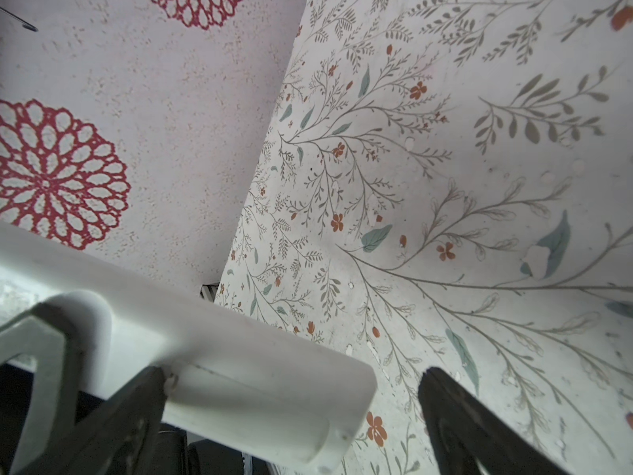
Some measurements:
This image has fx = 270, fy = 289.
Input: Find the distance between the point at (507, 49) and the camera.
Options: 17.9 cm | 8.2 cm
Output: 17.9 cm
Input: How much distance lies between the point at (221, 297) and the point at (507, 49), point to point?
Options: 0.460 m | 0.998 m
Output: 0.460 m
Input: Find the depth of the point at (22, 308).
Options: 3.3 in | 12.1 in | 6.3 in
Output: 3.3 in
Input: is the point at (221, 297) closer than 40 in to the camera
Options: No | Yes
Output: Yes
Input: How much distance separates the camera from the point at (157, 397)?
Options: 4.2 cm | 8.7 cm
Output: 8.7 cm
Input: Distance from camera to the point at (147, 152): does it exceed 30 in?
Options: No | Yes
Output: No
